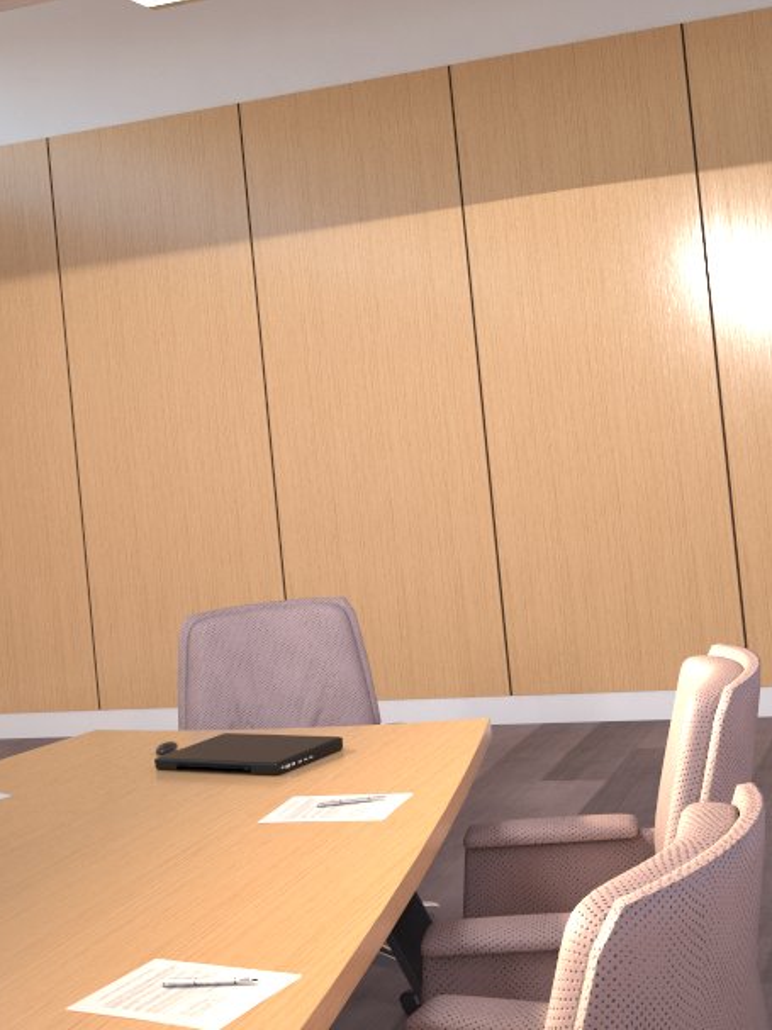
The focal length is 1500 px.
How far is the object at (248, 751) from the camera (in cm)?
311.1
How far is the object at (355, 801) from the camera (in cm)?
265.9
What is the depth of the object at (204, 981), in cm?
183.4
